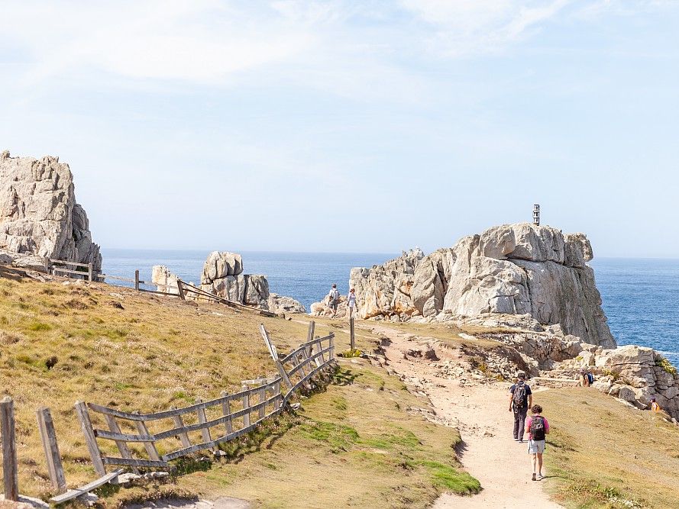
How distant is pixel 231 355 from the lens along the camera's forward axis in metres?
31.0

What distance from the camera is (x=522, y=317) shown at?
6041 centimetres

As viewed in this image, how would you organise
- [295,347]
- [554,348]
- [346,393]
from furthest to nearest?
1. [554,348]
2. [295,347]
3. [346,393]

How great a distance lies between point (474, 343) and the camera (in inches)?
1979

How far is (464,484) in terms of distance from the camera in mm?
20889

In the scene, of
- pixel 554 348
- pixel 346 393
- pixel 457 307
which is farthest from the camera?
pixel 457 307

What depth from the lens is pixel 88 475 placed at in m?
14.5

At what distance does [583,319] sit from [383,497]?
58.5m

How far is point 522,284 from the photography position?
65398mm

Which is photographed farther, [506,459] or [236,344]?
[236,344]

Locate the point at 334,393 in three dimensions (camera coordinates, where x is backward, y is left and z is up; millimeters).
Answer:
(-30342, 250, -6518)

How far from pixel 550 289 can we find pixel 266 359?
4435cm

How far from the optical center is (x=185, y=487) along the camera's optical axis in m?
15.5

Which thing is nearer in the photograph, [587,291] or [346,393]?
[346,393]

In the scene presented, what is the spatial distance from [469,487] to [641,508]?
515cm

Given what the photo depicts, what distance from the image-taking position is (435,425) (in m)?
28.7

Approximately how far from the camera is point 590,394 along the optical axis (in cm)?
3901

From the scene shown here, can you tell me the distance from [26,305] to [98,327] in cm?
439

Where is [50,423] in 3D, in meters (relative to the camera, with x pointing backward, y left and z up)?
(-13.18, 5.92, -3.47)

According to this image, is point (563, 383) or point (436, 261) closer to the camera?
point (563, 383)

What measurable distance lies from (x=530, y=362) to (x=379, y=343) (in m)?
12.6

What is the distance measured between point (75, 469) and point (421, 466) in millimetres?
11552

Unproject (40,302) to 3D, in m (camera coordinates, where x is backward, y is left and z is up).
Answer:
(-32.33, 14.99, -2.42)
